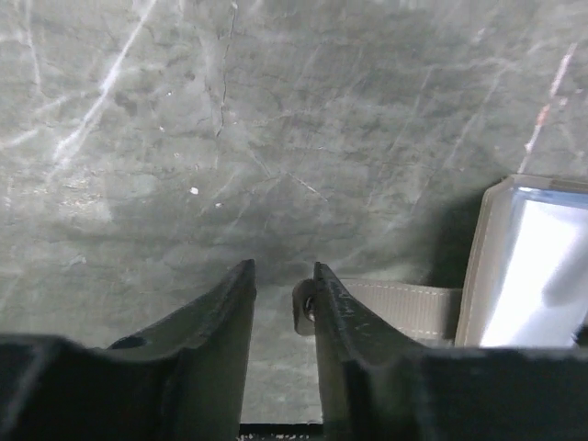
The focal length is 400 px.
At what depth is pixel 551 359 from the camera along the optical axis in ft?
0.108

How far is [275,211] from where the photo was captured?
0.168 meters

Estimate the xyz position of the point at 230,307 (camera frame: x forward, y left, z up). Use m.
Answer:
(0.097, 0.016, -0.021)

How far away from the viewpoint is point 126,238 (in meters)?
0.156

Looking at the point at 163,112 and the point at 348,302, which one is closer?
the point at 348,302

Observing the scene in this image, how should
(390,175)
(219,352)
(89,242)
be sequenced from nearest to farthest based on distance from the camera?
(219,352) → (89,242) → (390,175)

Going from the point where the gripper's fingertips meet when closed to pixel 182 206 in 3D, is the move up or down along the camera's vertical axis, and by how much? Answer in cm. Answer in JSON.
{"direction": "up", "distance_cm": 2.4}

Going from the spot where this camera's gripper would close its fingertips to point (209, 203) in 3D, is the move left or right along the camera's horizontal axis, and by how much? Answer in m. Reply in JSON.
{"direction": "left", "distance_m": 0.030}

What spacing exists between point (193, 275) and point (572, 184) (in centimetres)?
19.5

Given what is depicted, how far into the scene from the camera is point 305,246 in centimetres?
17.7

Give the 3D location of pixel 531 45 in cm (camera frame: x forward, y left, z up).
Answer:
(17.0, -10.4, 7.6)

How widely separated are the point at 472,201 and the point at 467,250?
0.026 meters

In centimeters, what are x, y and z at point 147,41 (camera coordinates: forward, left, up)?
(13.5, 5.0, 6.1)

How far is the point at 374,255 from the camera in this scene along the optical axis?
18.8cm

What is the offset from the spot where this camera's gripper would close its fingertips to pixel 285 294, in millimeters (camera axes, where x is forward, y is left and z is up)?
(34, 0, -16)

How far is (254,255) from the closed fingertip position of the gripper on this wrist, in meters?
0.027

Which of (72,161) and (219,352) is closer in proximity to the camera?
(219,352)

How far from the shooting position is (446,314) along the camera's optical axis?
0.663ft

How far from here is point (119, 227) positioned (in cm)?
15.4

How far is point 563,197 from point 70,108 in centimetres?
20.4

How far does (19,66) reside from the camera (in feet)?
0.422

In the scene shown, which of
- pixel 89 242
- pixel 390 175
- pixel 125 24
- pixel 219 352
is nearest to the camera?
pixel 219 352

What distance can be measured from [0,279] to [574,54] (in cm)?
26.0

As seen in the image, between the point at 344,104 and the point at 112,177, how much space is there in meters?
0.094

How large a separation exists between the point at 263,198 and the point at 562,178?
15.5cm

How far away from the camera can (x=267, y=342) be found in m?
0.189

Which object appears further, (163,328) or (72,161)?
(72,161)
